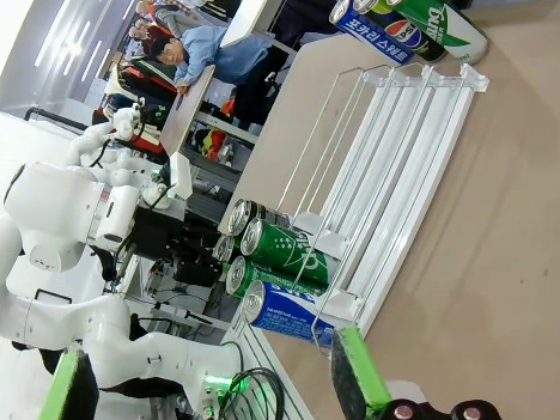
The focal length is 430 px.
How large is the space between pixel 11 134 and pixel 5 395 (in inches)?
98.77

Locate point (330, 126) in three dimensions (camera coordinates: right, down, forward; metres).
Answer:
(0.095, -0.154, 0.786)

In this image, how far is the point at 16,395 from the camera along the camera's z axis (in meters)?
2.667

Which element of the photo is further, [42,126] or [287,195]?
[42,126]

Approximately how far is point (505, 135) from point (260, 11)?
5.725 ft

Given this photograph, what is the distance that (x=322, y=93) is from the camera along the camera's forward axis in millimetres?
870

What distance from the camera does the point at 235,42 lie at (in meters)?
2.112

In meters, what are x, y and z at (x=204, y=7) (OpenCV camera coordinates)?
(-0.905, -2.537, 4.947)

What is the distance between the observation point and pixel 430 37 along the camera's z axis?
1.717 feet

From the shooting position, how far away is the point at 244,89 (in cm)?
297.5

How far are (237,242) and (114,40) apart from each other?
242.82 inches

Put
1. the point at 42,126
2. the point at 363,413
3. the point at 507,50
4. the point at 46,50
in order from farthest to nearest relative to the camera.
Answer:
the point at 46,50 > the point at 42,126 > the point at 507,50 > the point at 363,413

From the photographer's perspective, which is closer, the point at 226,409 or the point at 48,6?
the point at 226,409

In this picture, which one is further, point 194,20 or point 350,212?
point 194,20

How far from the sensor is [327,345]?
49.8cm

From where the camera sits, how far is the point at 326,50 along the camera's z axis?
941 millimetres

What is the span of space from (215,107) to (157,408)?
115.95 inches

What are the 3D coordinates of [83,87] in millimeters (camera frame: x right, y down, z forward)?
(-2861, -1835, 5744)

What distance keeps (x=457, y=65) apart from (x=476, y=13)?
0.285 feet

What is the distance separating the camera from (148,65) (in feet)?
14.055

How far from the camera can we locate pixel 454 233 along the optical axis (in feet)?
1.442

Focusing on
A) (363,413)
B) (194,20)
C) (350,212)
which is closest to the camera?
(363,413)

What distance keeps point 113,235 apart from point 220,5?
16.440 ft
